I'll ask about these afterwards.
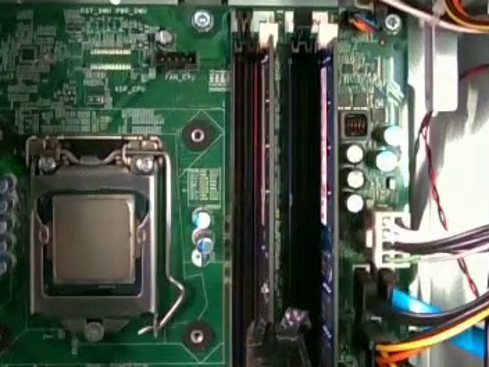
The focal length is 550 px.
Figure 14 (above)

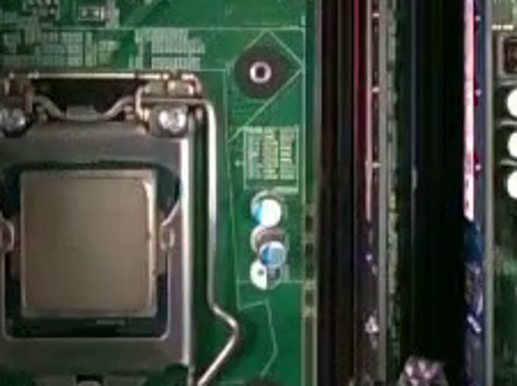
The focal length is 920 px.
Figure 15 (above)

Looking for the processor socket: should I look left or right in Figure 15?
Left.
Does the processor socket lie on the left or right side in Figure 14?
Left.
